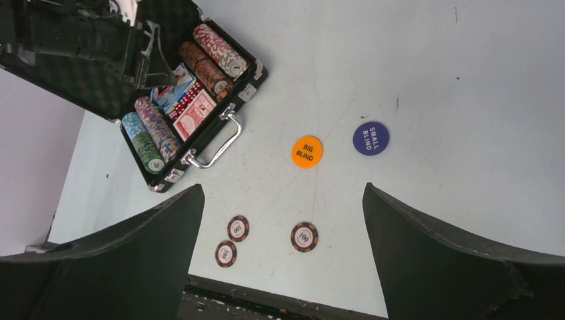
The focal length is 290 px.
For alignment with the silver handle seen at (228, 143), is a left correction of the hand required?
Yes
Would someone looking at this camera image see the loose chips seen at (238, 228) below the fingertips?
Yes.
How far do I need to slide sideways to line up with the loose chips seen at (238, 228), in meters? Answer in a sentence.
The lateral move that lines the hand up with the loose chips seen at (238, 228) is 0.071 m left.
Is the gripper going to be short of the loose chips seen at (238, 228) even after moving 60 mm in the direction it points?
Yes
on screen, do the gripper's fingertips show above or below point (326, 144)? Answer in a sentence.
The gripper's fingertips appear below point (326, 144) in the photo.
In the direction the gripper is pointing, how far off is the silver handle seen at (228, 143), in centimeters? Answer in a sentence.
The forward distance from the fingertips along the gripper's axis to the silver handle seen at (228, 143) is 25.2 cm.
